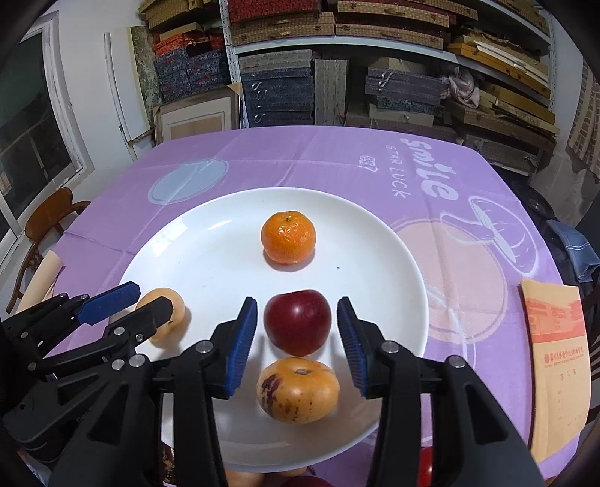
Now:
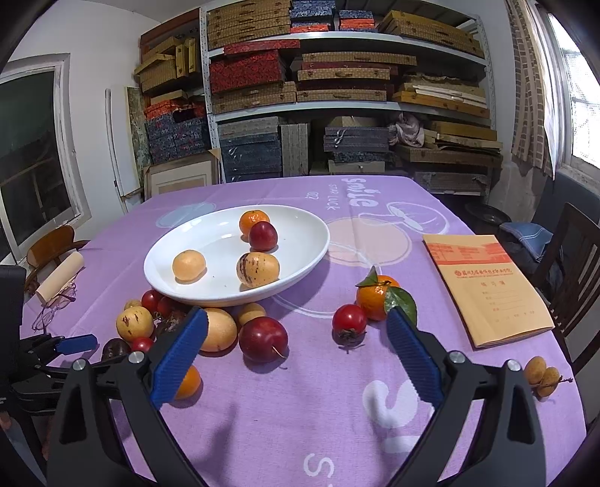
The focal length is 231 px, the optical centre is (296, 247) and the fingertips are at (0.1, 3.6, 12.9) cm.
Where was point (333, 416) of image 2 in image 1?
out of view
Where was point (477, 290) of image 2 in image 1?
[555, 387]
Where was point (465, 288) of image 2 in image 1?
[547, 384]
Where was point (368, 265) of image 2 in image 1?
[460, 336]
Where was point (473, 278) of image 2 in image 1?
[555, 367]
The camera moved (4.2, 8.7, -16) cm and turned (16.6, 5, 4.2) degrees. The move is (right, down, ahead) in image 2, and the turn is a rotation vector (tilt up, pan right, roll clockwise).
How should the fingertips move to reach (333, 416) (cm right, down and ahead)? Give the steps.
In image 1: out of view, so can't triangulate
Depth ≈ 13.6 cm
Right of the camera ≈ 2.8 cm
Down from the camera ≈ 12.6 cm
From the fingertips = (right, down, depth) - fingertips = (2.8, 12.6, 13.6) - (0.1, 3.6, 12.9) = (2.7, 9.0, 0.7) cm
Between the fingers? no
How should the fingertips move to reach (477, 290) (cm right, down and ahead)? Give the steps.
In image 1: (555, 387)
Lens distortion: too large to triangulate
Depth ≈ 21.5 cm
Right of the camera ≈ 22.3 cm
Down from the camera ≈ 5.3 cm
From the fingertips = (right, down, depth) - fingertips = (22.3, 5.3, 21.5) - (0.1, 3.6, 12.9) = (22.2, 1.7, 8.6) cm
Between the fingers? no
